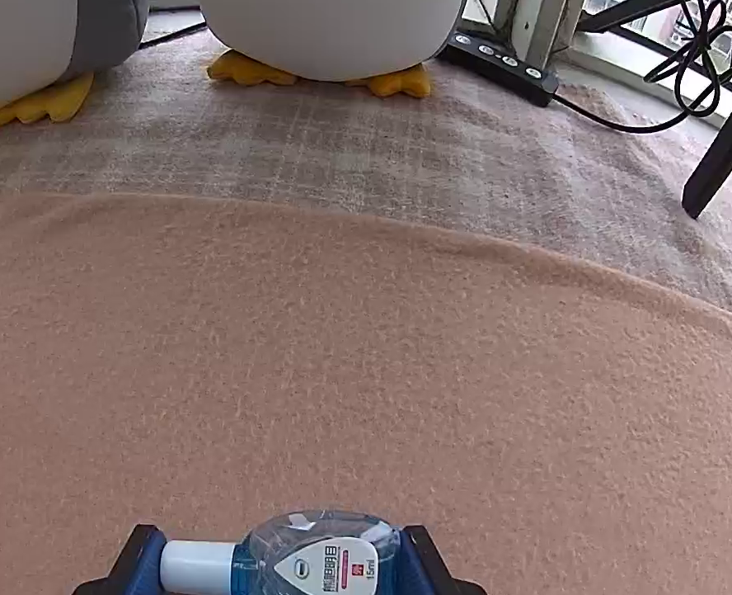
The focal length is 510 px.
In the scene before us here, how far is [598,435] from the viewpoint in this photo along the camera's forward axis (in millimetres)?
153

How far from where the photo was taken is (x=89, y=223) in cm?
17.7

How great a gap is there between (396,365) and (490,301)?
0.143ft

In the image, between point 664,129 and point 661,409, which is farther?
point 664,129

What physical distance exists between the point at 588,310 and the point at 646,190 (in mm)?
90

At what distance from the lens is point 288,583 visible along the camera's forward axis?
9.3cm

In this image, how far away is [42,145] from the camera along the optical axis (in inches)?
7.92

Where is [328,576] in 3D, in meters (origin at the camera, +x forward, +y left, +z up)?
(0.095, 0.006, -0.058)

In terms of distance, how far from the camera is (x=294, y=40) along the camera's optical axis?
197 mm

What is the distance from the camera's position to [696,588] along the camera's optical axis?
12.5cm

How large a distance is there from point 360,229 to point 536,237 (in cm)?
6.9

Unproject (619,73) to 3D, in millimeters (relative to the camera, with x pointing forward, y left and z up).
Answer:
(276, -166, 150)

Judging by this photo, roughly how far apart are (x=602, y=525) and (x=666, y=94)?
0.283 meters

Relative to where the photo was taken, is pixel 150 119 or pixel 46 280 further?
pixel 150 119

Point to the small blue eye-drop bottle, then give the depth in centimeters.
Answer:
(317, 579), 9.4 centimeters

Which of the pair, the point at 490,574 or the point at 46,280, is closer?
the point at 490,574

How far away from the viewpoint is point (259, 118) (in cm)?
21.5

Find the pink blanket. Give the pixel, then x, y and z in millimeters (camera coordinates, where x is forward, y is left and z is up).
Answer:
(358, 369), at (157, 2, -22)

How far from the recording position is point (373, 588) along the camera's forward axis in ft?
0.314
